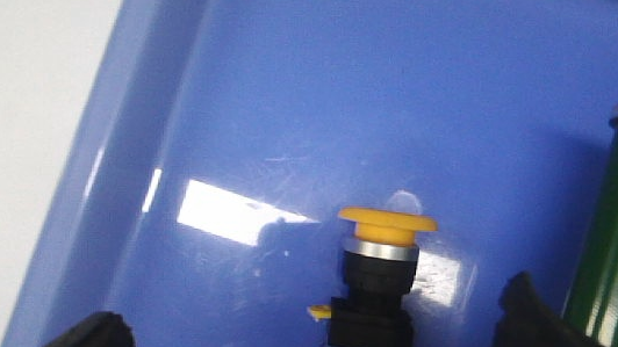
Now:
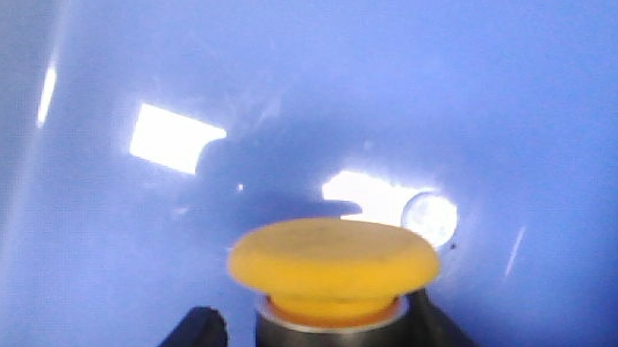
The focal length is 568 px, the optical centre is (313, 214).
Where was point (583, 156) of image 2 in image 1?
[508, 168]
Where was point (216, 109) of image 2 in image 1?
[272, 141]
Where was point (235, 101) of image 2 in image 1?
[283, 136]
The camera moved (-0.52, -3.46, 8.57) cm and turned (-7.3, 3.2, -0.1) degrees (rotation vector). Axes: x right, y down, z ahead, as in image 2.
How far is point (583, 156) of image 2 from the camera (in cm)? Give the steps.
Match in image 1: (508, 168)
Lens distortion: small
Corrected for the turn = (508, 168) rotated by (7.3, -3.2, 0.1) degrees = (477, 96)
Parallax in x = 477 − 583 = -106 px
Pixels from centre = 477 − 313 = 164 px
Depth = (focal length × move right − pixels from centre × move ahead) / parallax = (568 × (-0.52) − 164 × 8.57) / (-106) = (-295.36 − 1405.48) / (-106) = -1700.84 / (-106) = 16.0 cm
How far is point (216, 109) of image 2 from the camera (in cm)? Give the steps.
Match in image 1: (272, 141)
Lens distortion: small
Corrected for the turn = (272, 141) rotated by (7.3, -3.2, 0.1) degrees = (239, 65)
Parallax in y = 65 − 109 = -44 px
Pixels from centre = 65 − 214 = -149 px
Depth = (focal length × move down − pixels from centre × move ahead) / parallax = (568 × (-3.46) − (-149) × 8.57) / (-44) = (-1965.28 − (-1276.93)) / (-44) = -688.35 / (-44) = 15.6 cm
